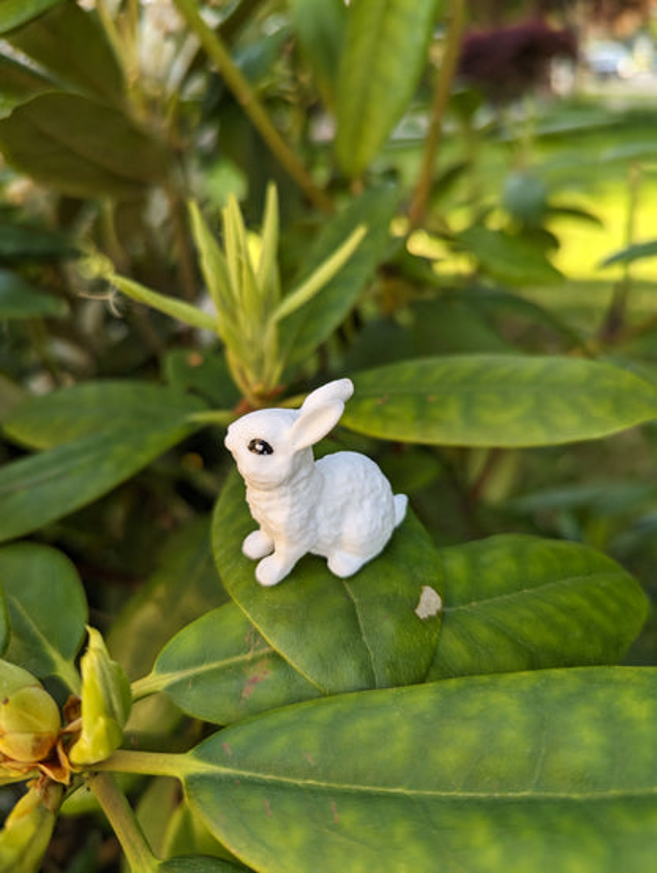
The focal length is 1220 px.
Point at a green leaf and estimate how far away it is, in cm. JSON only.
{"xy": [349, 603], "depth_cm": 21.8}
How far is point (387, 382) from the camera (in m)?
0.264
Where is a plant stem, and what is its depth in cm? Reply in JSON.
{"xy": [147, 763], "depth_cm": 21.0}
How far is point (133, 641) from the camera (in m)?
0.274
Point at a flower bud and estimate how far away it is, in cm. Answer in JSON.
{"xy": [100, 704], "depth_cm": 19.2}
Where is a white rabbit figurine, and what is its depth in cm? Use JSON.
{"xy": [310, 490], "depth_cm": 22.0}
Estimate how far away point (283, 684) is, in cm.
21.8
